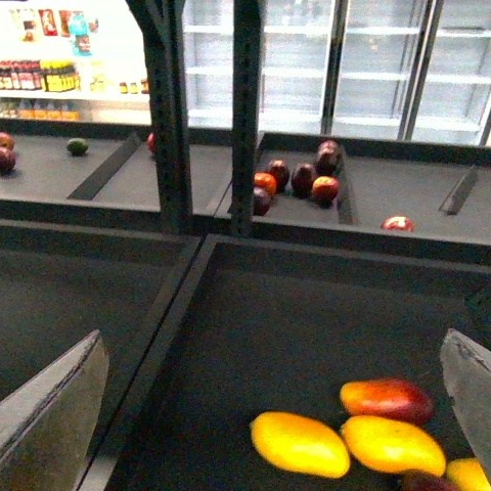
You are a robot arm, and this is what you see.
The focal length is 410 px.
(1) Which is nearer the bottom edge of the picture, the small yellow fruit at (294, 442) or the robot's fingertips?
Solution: the small yellow fruit at (294, 442)
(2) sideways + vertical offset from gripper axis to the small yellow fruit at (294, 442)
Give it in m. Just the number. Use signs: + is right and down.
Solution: (+0.066, +0.372)
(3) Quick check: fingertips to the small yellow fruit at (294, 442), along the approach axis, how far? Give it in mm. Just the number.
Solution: 230
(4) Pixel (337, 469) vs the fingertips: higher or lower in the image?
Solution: lower
